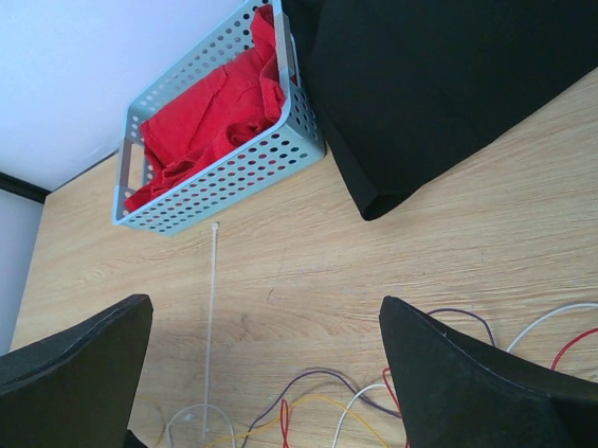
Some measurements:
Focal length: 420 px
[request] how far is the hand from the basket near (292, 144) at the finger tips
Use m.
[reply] 0.29 m
